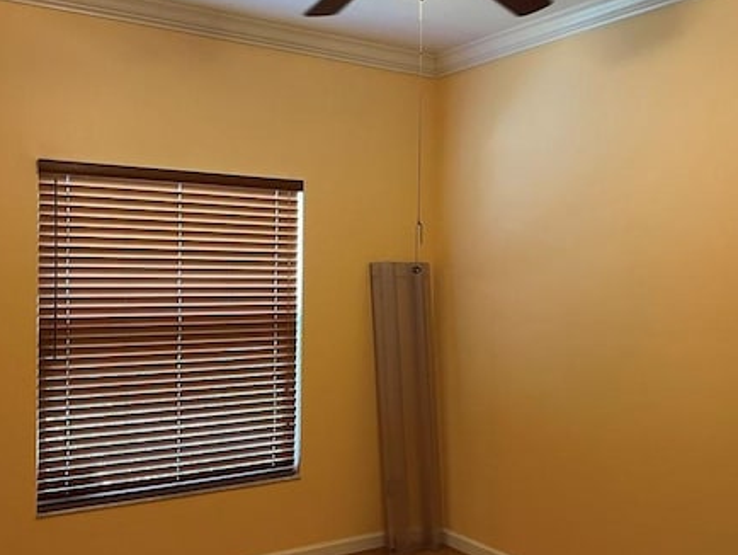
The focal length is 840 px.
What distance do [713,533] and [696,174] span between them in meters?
1.36

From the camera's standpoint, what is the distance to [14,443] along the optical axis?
11.0 ft

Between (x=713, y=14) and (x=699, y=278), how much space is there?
0.99 metres

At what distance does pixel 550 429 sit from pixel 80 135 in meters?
2.43

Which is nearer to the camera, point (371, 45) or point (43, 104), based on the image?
point (43, 104)

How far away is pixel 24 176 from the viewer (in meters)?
3.35

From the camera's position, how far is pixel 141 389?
367cm

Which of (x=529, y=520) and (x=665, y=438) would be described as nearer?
(x=665, y=438)

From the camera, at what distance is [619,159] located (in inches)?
139

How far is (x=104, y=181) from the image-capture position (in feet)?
11.6

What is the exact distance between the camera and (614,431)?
3.54m

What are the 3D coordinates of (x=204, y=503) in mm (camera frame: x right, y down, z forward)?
(-754, 1035, 3823)

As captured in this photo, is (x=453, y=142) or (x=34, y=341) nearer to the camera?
(x=34, y=341)

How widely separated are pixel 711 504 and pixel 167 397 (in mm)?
2294

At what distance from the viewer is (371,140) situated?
4.31 metres

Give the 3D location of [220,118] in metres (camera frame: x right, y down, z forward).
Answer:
(-0.68, -0.73, 3.84)

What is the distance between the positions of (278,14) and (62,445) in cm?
210

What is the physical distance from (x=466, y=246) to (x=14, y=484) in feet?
7.79

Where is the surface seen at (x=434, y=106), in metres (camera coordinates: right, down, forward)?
(0.35, -0.92, 4.52)

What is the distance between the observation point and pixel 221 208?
12.6ft

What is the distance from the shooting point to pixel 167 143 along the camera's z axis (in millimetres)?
3687
